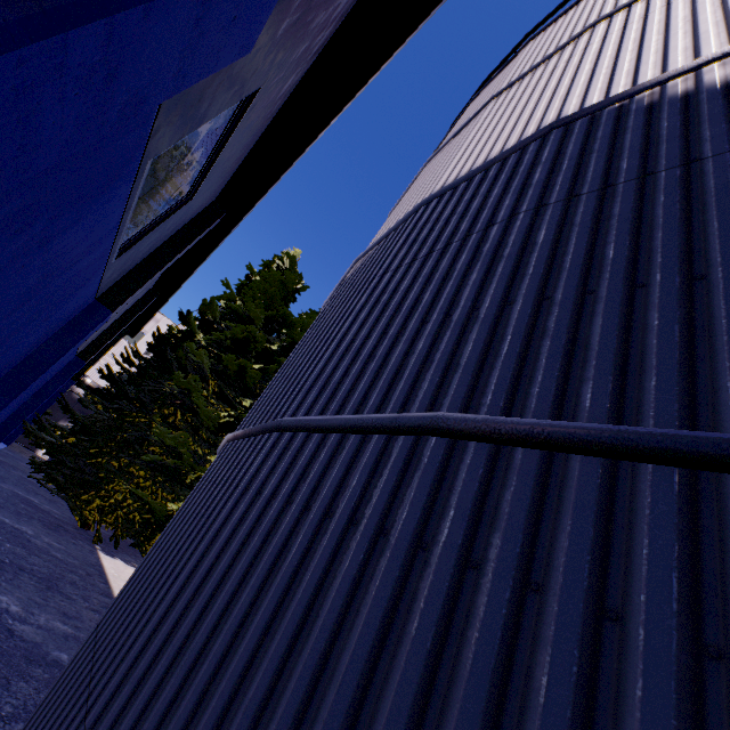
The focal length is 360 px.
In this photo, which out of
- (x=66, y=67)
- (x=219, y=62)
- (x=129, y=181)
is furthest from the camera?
(x=129, y=181)

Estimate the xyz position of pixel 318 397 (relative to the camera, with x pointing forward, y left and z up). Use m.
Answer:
(2.63, 0.33, -0.23)

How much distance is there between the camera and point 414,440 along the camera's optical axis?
1.66m

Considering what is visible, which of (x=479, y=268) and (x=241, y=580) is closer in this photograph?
(x=241, y=580)

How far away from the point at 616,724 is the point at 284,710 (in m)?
0.97

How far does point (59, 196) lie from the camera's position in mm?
3713

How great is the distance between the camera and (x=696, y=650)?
2.66ft

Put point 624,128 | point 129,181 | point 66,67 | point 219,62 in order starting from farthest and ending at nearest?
point 129,181 → point 219,62 → point 624,128 → point 66,67

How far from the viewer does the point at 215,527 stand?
2.34m

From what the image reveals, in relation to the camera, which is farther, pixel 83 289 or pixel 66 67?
pixel 83 289

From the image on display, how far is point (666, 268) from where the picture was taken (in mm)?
1550

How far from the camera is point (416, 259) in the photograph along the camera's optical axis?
3.21 metres

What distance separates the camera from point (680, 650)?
82 centimetres

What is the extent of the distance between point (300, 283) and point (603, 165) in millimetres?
16782

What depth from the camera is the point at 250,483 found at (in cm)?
243

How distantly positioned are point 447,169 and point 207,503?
4.64 metres

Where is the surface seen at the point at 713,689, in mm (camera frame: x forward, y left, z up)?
(765, -730, -680)

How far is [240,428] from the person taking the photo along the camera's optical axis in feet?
12.8

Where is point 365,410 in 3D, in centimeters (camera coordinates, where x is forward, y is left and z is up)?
(211, 0, -26)

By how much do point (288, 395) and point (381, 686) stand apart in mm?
2332

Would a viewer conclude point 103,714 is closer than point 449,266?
Yes

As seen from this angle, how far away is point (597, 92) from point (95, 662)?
5.82m

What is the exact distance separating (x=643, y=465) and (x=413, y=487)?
77cm
